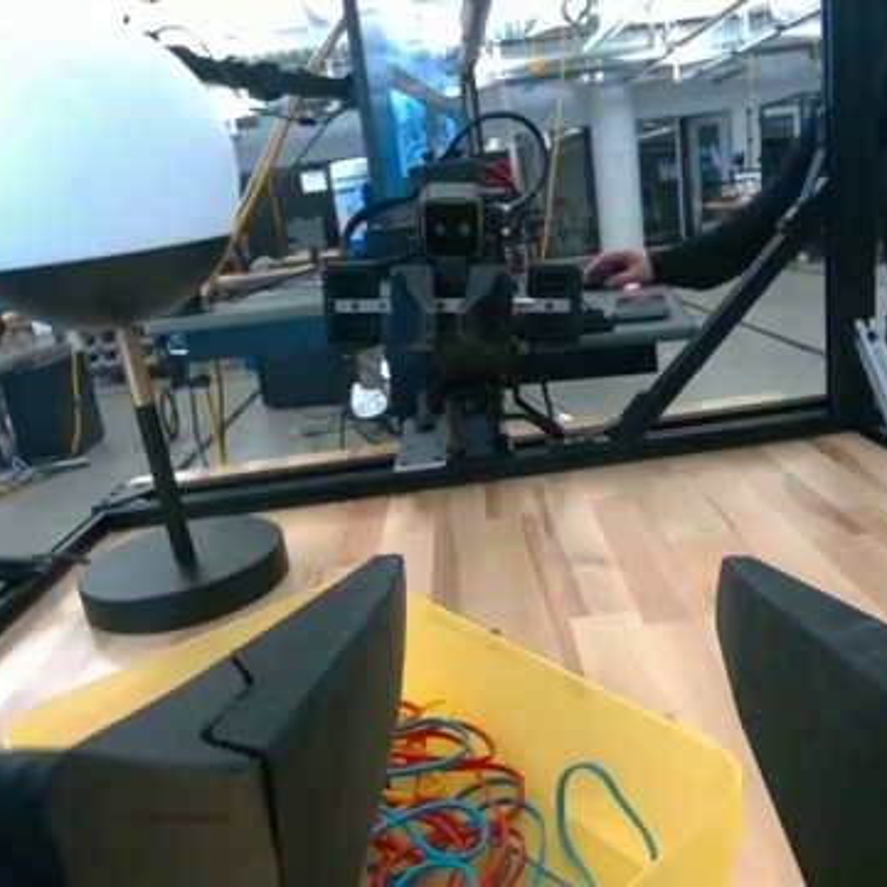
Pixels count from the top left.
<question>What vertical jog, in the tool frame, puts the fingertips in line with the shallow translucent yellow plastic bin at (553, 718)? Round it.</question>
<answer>6 inches down.</answer>
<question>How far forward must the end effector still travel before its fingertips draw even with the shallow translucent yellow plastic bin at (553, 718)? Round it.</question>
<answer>7 inches.</answer>
